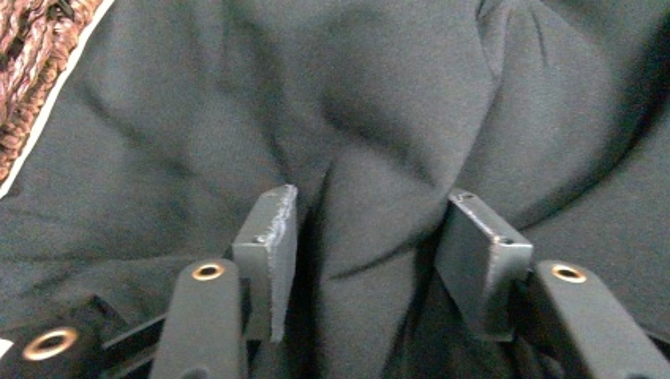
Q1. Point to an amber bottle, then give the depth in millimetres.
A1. not in frame

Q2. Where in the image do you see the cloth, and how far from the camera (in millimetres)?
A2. (380, 111), 92 millimeters

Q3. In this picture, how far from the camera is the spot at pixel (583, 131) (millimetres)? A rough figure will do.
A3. roughly 109 millimeters

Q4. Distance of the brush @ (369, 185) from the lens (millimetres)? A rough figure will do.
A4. no brush in this image

